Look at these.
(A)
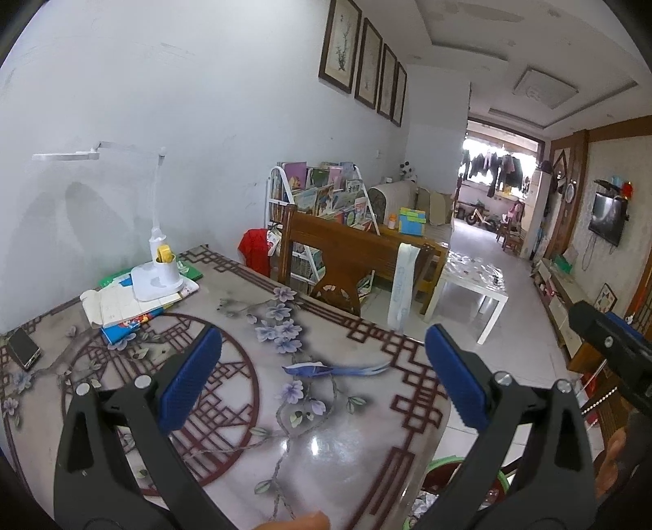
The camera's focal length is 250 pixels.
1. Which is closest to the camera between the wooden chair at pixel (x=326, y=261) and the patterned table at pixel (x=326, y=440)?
The patterned table, I think.
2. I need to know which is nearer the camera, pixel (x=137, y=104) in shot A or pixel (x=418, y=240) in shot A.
Pixel (x=137, y=104) in shot A is in front.
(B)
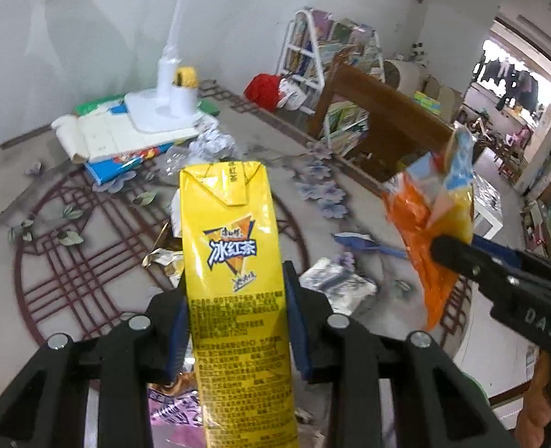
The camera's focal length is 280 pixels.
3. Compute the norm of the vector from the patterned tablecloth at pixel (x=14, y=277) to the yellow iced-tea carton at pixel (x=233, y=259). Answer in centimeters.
The distance is about 35.6 cm.
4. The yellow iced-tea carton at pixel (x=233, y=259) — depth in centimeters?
It's roughly 10.1 cm from the lens.
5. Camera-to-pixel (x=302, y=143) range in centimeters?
About 63.3 cm from the camera.
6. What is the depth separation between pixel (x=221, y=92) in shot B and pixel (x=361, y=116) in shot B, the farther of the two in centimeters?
Something like 67.5 cm.
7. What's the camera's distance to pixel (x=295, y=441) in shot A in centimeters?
Depth: 30.1 cm.
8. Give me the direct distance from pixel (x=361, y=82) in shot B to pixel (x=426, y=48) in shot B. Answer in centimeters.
Roughly 312.5 cm.
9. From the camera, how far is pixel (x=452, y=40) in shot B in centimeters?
The depth is 233.7 cm.
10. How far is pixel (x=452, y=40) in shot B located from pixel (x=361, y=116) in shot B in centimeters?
My estimate is 249.0 cm.
